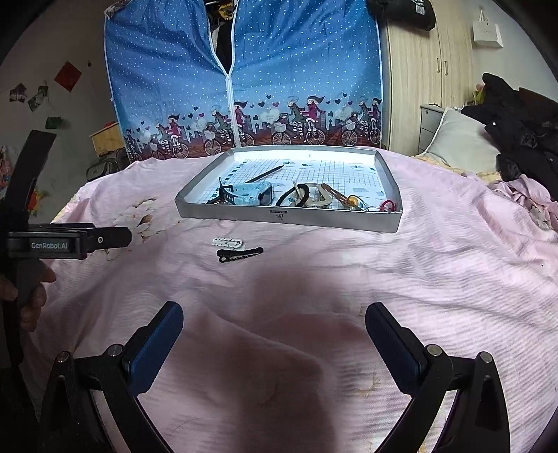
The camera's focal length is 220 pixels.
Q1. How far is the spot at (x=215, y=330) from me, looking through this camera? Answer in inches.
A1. 5.9 inches.

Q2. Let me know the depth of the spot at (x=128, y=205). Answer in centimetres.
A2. 37.9 centimetres.

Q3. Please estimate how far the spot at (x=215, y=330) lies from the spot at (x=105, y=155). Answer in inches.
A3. 65.6 inches.

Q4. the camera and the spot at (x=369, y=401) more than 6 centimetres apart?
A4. Yes.

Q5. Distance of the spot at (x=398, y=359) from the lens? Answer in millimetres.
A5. 65 millimetres.

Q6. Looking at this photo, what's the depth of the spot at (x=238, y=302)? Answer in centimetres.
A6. 19.0 centimetres.

